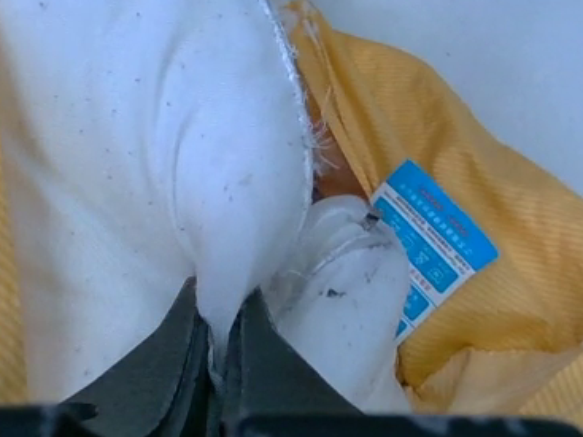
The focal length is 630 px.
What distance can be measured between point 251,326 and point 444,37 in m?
0.364

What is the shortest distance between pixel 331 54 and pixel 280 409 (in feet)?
1.043

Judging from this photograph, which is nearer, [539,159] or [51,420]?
[51,420]

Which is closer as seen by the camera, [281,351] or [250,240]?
[281,351]

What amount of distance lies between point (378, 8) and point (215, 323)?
35.9 cm

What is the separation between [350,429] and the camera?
0.033 m

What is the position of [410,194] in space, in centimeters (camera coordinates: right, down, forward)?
(6.6, -1.3, 35.5)

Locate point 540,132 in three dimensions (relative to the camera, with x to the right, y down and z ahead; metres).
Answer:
(0.166, -0.057, 0.426)

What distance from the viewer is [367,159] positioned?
14.45 inches

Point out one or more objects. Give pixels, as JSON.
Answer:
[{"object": "tag", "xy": [429, 247]}, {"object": "pillow", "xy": [145, 118]}]

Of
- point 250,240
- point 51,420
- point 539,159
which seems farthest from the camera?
point 539,159

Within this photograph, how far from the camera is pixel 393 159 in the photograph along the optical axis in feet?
1.193

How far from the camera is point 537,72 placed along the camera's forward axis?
42.8 cm

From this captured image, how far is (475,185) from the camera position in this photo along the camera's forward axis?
35.9 centimetres

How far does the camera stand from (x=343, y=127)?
0.366 m

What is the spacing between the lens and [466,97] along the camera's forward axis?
0.425m

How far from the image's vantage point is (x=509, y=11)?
43.0cm

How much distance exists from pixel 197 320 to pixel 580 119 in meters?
0.387
